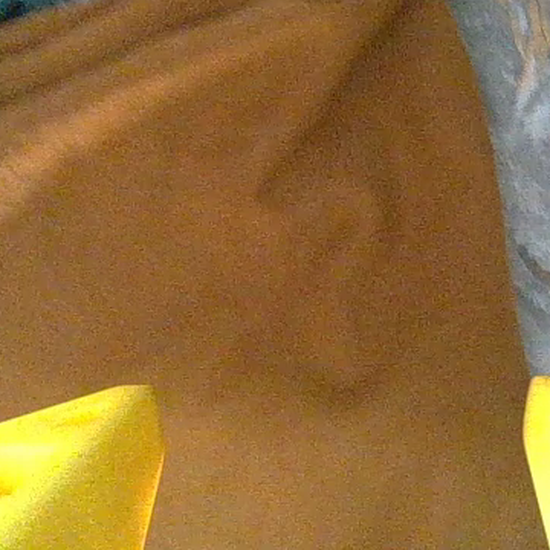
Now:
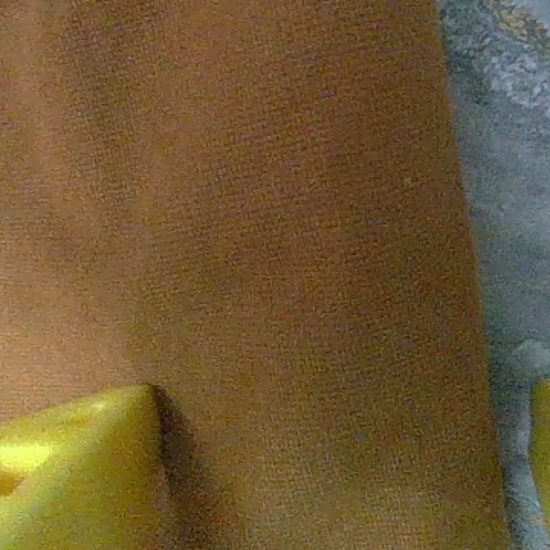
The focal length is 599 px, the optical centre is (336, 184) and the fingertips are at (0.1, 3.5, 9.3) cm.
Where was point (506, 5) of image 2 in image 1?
[538, 267]
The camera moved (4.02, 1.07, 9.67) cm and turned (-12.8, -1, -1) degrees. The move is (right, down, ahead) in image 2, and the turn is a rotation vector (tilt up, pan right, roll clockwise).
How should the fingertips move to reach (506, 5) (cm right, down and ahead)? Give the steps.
In image 1: (538, 267)
Lens distortion: small
Without the rotation = (538, 267) rotated by (12.8, 1, 1) degrees = (548, 136)
Parallax in y = 136 - 5 = 131 px
Pixels from centre = 136 - 184 = -48 px
Depth = (focal length · move down - pixels from centre · move ahead) / parallax = (599 · 1.07 - (-48) · 9.67) / 131 = (640.93 - (-464.16)) / 131 = 1105.09 / 131 = 8.4 cm
Right of the camera = (x - centre x) · depth / focal length = (506 - 336) · 8.4 / 599 = 2.4 cm
Down from the camera = (y - centre y) · depth / focal length = (5 - 184) · 8.4 / 599 = -2.5 cm
From the fingertips = (right, down, depth) - fingertips = (2.4, -2.5, 8.4) - (0.1, 3.5, 9.3) = (2.3, -6.0, -0.9) cm
Is that point where the fingertips would close? no
